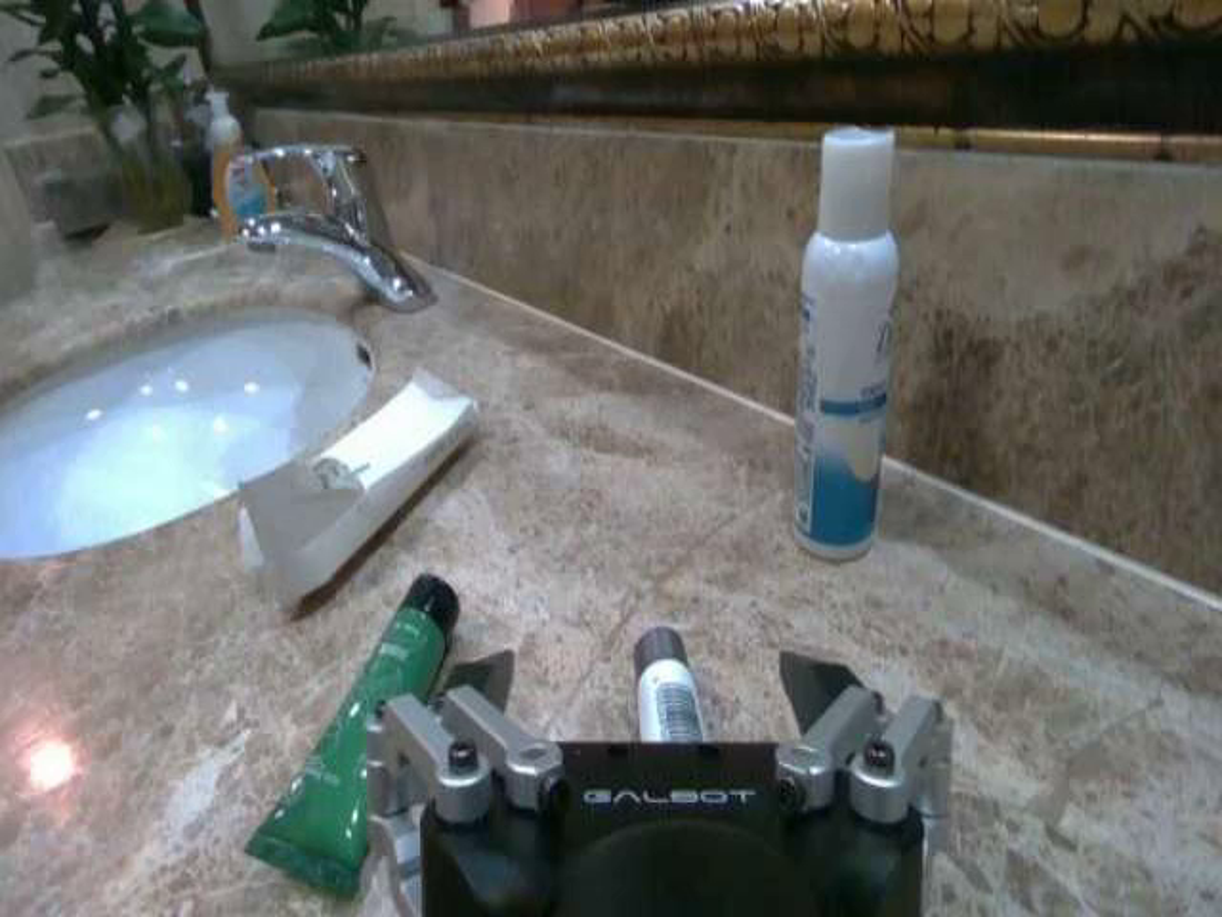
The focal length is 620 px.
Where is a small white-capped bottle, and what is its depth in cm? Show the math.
Pixel: (842, 344)
Endpoints: (798, 342), (889, 345)
Apparent span = sqrt((889 - 798)^2 + (345 - 342)^2) = 91 px
True span ≈ 3.6 cm
Distance from the camera = focal length * true span / apparent span = 620 * 3.6 / 91 = 24.5 cm
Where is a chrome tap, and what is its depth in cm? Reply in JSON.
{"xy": [342, 224], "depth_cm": 62.4}
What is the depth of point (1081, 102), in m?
0.237
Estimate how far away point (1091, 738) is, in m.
0.213
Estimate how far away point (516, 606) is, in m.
0.296
